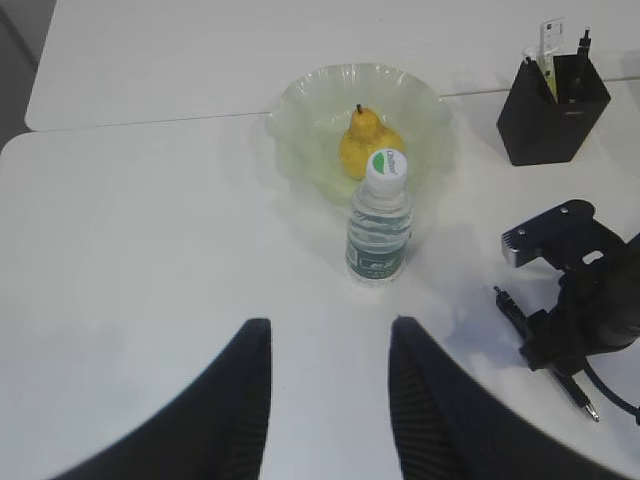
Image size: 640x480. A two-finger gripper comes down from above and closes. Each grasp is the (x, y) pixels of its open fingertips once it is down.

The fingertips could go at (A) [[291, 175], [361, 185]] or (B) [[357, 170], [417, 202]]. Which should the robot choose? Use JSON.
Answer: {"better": "B", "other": "finger_hits_object"}

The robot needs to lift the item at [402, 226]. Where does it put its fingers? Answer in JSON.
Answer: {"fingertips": [[347, 188], [420, 198]]}

